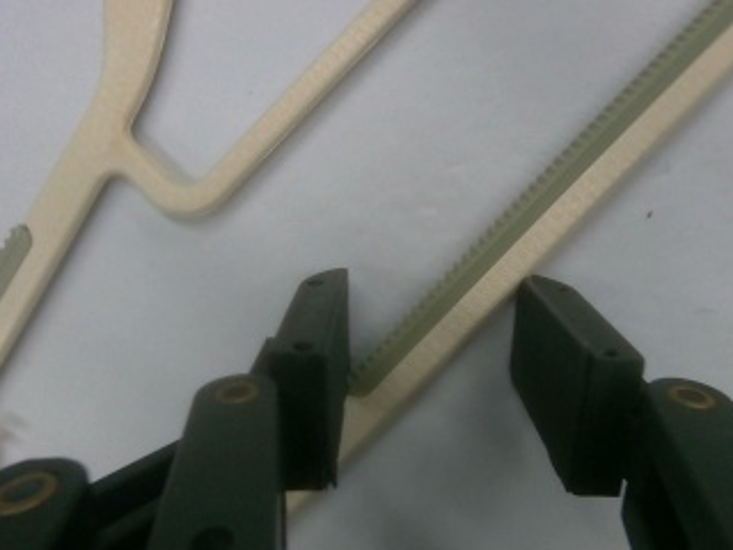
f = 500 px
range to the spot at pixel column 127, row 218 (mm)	114
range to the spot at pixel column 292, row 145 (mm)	111
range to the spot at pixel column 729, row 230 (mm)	103
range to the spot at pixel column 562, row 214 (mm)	106
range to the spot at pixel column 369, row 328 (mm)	110
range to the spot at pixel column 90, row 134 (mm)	114
